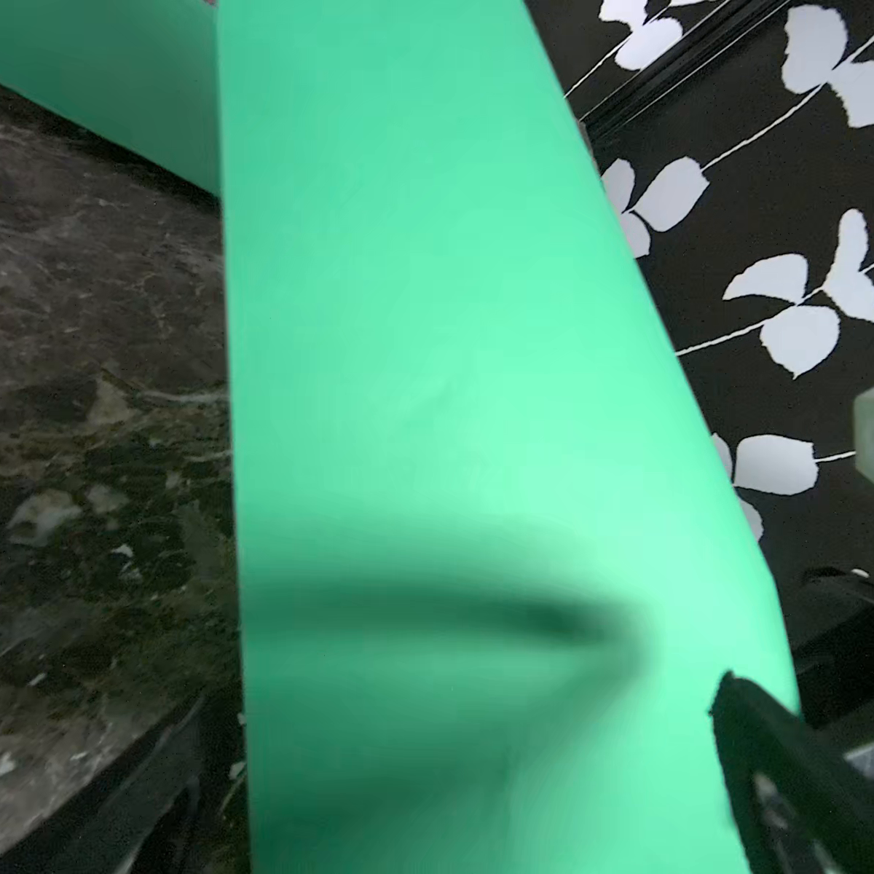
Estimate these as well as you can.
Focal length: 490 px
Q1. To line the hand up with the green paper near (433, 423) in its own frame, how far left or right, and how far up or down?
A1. 6 millimeters left, 51 millimeters up

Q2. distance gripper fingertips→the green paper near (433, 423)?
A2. Around 53 millimeters

